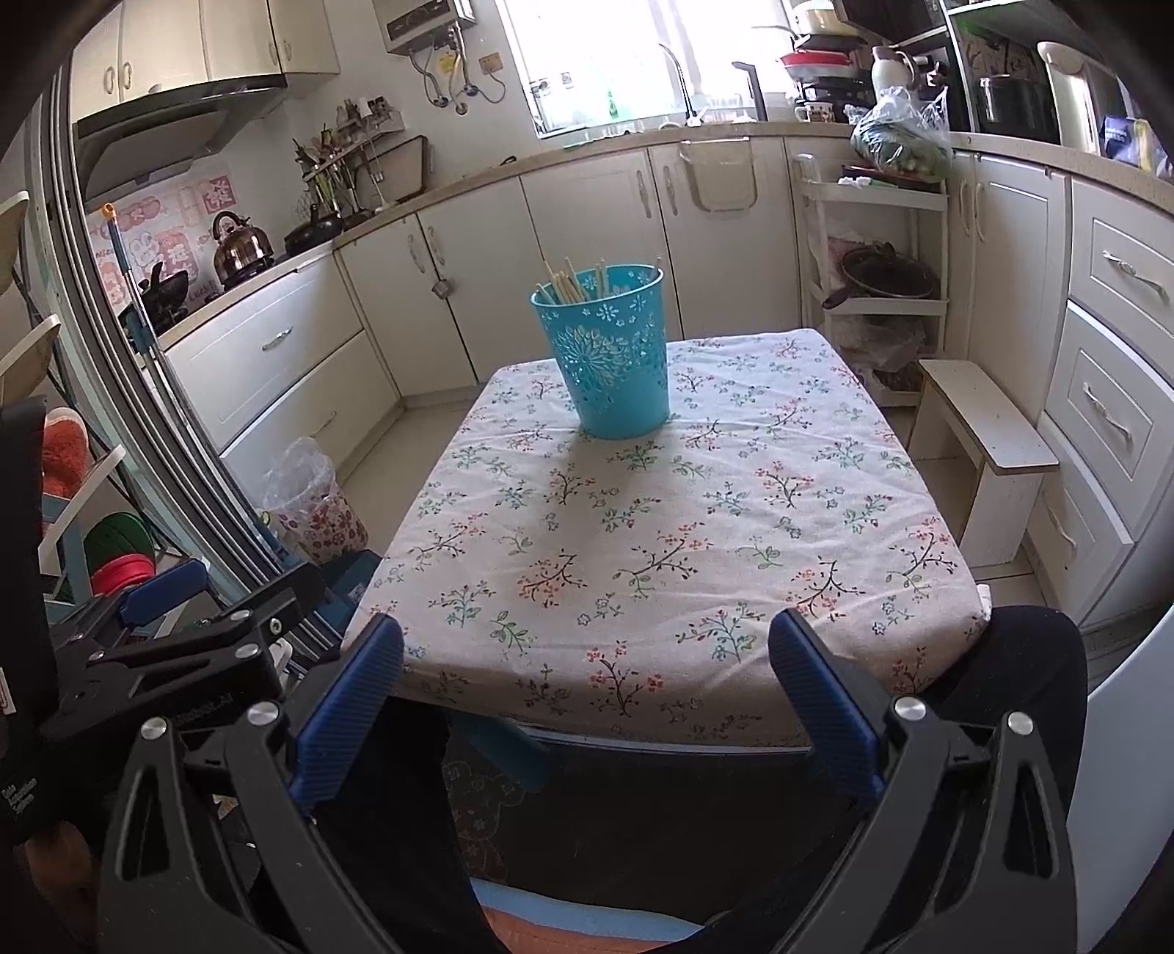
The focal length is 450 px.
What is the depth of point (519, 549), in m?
0.382
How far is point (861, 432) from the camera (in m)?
0.386
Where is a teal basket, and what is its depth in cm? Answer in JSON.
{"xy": [609, 343], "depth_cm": 39.8}
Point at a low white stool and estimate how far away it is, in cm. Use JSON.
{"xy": [963, 405], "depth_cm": 62.2}
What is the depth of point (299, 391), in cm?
119.4
